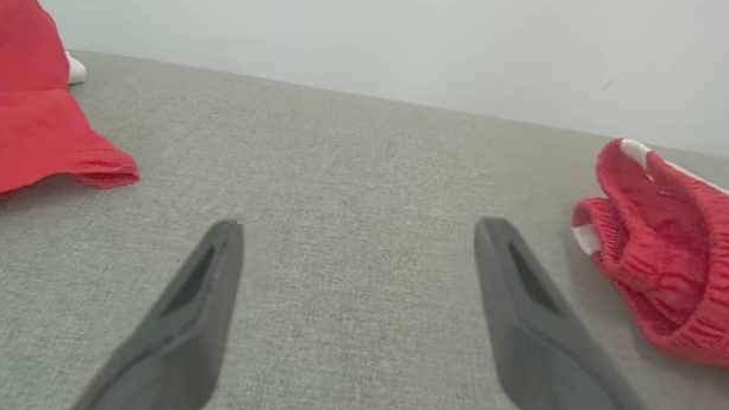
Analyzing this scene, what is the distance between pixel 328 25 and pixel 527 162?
0.985 ft

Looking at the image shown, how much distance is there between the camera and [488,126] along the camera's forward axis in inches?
16.91

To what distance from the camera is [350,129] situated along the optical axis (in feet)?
1.26

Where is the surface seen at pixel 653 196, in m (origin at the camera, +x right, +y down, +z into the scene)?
(0.140, -0.004, 0.280)

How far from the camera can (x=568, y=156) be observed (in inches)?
15.96

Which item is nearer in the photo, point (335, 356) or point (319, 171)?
point (335, 356)

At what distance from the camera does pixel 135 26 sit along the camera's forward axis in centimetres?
59.7

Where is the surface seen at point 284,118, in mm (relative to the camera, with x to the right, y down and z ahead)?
(-54, -58, 386)

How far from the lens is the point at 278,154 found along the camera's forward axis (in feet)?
1.11

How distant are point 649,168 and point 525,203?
2.83 inches

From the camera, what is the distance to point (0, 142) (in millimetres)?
255

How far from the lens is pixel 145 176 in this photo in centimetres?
29.8

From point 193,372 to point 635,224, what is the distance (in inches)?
9.44

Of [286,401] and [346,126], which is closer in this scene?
[286,401]

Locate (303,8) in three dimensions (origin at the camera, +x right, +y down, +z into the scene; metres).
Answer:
(-0.062, -0.200, 0.587)

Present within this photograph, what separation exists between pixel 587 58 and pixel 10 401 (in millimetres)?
593

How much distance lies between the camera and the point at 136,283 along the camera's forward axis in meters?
0.23

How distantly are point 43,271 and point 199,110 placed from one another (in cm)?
17.1

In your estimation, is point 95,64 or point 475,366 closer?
point 475,366

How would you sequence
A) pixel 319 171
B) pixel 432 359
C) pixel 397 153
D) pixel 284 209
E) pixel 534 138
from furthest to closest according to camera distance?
1. pixel 534 138
2. pixel 397 153
3. pixel 319 171
4. pixel 284 209
5. pixel 432 359

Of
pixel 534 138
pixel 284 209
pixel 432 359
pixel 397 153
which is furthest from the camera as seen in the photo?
pixel 534 138

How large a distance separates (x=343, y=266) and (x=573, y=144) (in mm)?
246

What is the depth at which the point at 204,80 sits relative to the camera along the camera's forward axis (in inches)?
17.01
